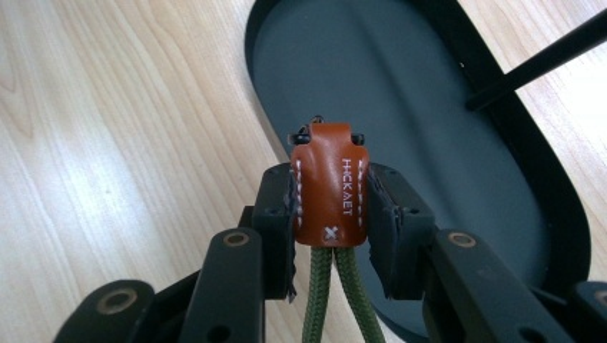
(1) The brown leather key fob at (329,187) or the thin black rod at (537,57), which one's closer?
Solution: brown leather key fob
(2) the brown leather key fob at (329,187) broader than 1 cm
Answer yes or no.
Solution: yes
